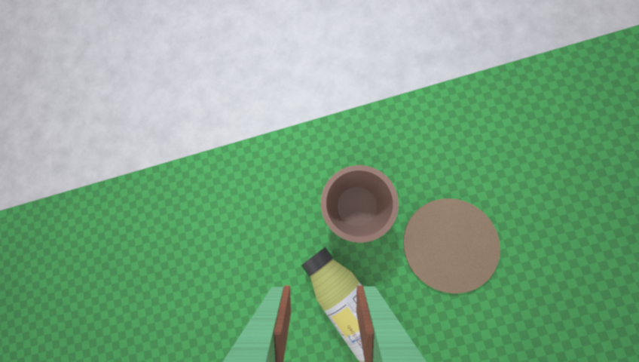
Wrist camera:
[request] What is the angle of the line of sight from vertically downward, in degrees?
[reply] 10
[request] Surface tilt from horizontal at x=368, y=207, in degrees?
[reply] 0
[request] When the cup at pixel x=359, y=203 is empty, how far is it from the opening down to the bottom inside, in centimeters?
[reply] 4.6
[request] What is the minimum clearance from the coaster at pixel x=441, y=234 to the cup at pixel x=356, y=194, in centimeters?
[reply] 2.8
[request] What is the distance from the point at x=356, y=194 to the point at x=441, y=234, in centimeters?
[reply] 9.5
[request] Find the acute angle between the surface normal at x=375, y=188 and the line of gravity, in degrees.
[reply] 72
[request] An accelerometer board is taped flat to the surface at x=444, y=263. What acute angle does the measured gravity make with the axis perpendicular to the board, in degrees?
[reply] 0
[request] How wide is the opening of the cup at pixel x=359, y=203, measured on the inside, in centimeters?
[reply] 5.9
